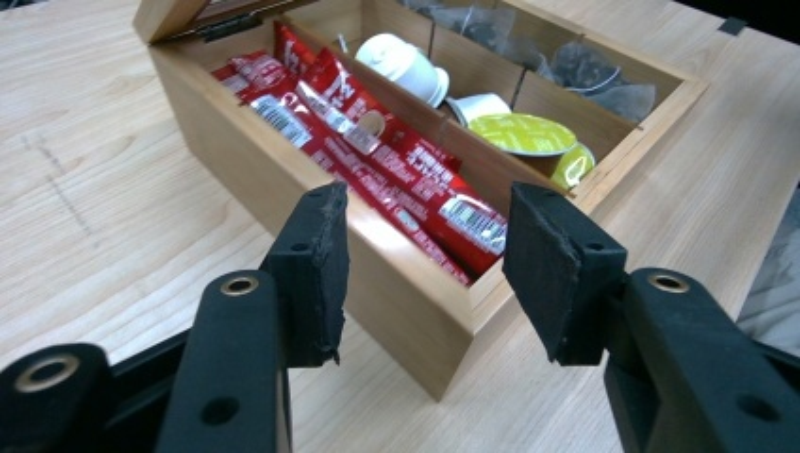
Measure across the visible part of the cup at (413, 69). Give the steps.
Physical span ≈ 5.6 cm
Edges: (366, 40), (446, 91)
Span in the image = √((446 − 366)² + (91 − 40)²) = 95 px
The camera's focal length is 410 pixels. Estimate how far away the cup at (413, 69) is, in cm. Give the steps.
Depth = focal length × physical span ÷ span in the image = 410 × 5.6 ÷ 95 = 24.2 cm
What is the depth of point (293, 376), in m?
0.188
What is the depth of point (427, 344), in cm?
15.8
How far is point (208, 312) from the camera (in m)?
0.065
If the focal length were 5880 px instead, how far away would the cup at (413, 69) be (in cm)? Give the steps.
Depth = focal length × physical span ÷ span in the image = 5880 × 5.6 ÷ 95 = 346.6 cm
